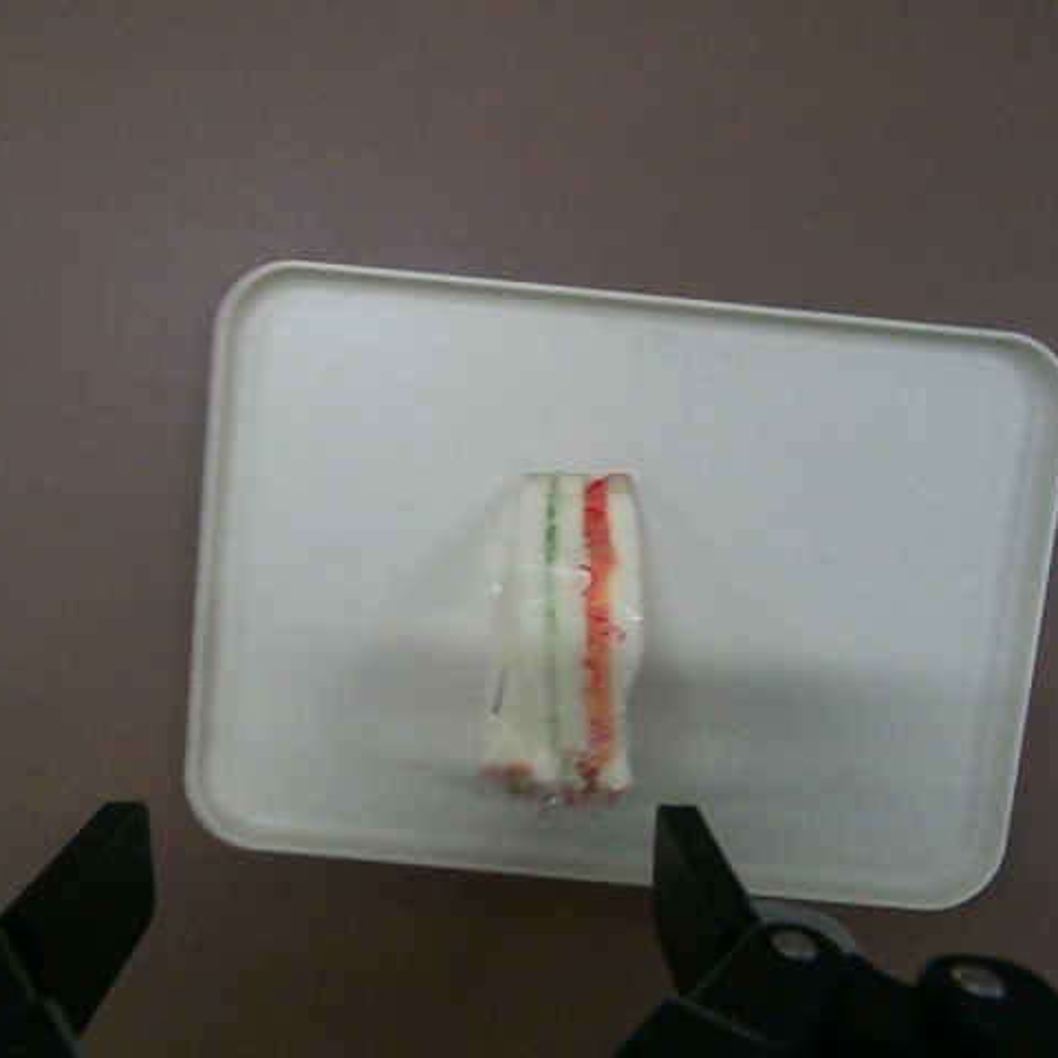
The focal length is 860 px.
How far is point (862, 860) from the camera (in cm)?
39.3
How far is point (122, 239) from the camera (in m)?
0.372
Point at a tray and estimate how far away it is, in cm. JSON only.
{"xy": [847, 479], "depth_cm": 37.8}
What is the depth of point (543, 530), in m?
0.363
